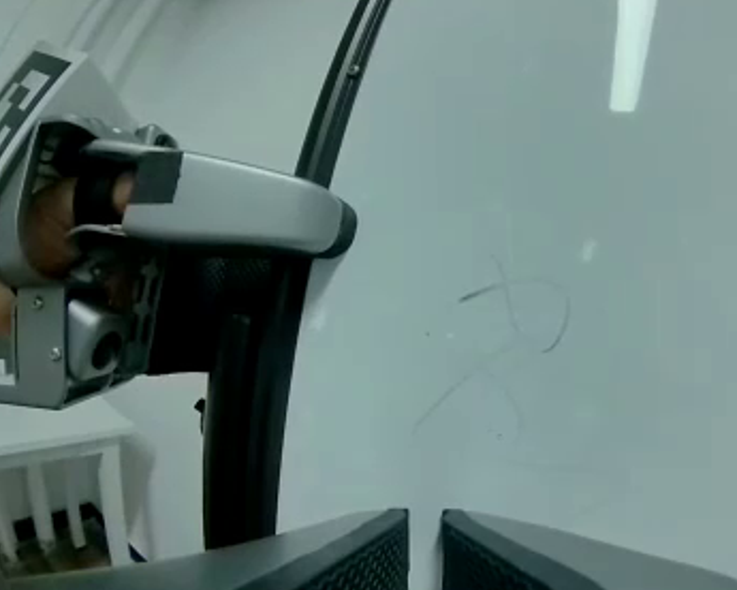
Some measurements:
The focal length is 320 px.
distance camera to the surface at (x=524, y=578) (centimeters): 5
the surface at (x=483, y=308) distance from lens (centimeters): 11
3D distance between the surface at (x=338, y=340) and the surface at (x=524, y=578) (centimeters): 10
